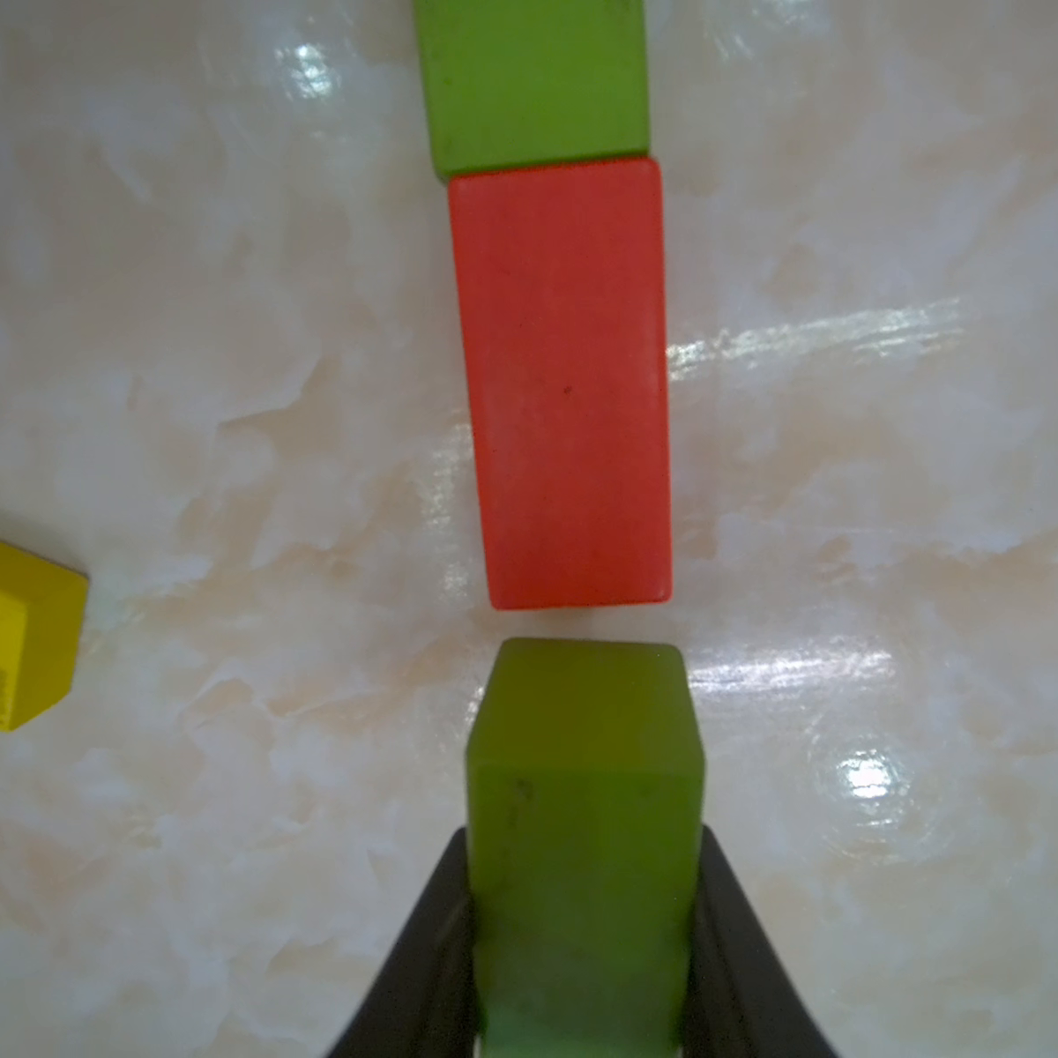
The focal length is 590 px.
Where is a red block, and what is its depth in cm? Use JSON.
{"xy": [569, 383], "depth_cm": 8.7}
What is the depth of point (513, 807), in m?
0.072
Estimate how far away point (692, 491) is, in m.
0.118
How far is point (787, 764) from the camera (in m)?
0.133
